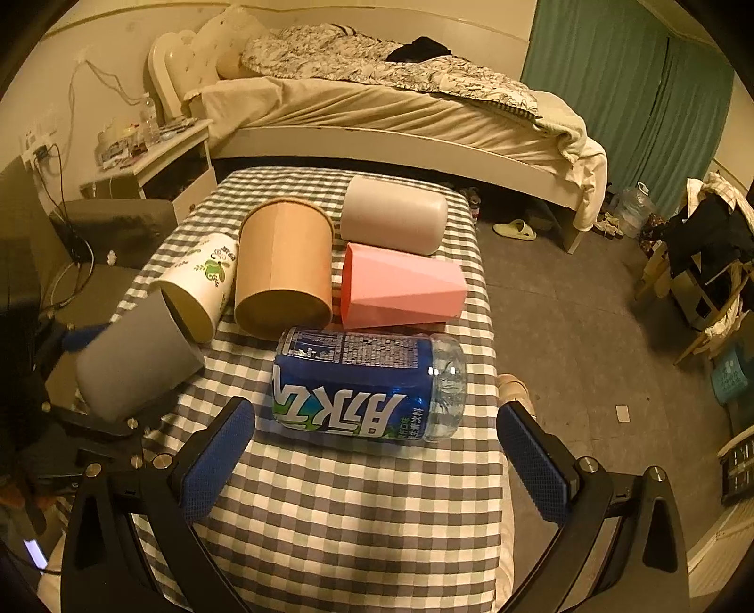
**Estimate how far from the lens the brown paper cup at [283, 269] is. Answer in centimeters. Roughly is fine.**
Close to 18 centimeters.

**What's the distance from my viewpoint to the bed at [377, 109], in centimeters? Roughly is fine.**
About 90 centimeters.

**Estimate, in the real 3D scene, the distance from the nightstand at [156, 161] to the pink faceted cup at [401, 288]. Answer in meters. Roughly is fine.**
1.00 meters or so.

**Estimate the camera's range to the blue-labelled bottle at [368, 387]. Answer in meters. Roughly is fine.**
Approximately 0.15 meters.

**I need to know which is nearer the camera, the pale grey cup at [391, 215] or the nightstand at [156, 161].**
I'd say the pale grey cup.

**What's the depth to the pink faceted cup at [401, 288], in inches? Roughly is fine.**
Roughly 8 inches.

